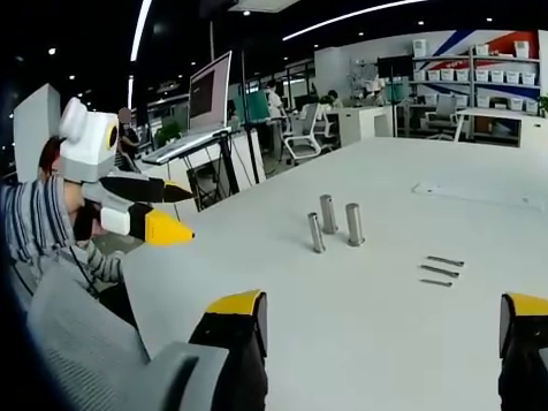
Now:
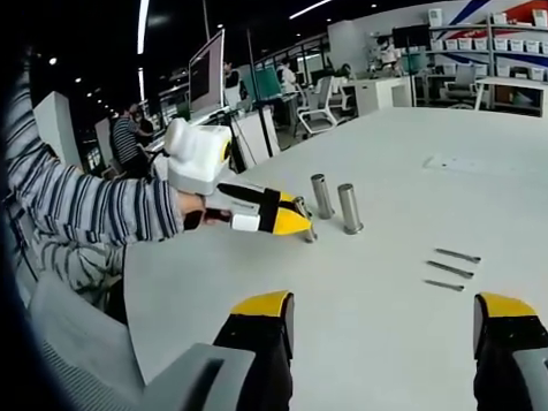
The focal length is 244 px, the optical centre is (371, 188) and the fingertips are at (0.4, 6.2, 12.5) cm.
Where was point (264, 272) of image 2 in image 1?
[278, 276]
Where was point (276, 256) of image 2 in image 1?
[288, 263]
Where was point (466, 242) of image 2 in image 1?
[455, 251]
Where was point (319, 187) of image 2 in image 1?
[326, 206]
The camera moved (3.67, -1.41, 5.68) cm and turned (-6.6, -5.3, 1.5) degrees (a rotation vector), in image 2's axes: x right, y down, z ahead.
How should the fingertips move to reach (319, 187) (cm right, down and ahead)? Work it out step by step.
Same point in image 1: (326, 206)
Lens distortion: small
Corrected for the turn = (326, 206) rotated by (6.6, 5.3, -1.5) degrees = (349, 179)
Shift in x = 349 - 319 = 30 px
Pixels from centre = 349 - 371 = -22 px
Depth = (focal length * move right - pixels from centre * move ahead) / shift = (244 * 3.67 - (-22) * 5.68) / 30 = (895.48 - (-124.96)) / 30 = 1020.44 / 30 = 34.0 cm
Right of the camera ~ -7.4 cm
Down from the camera ~ -0.2 cm
From the fingertips = (right, down, depth) - fingertips = (-7.4, -0.2, 34.0) - (0.4, 6.2, 12.5) = (-7.8, -6.4, 21.5) cm
Would the fingertips close on that exact spot? no
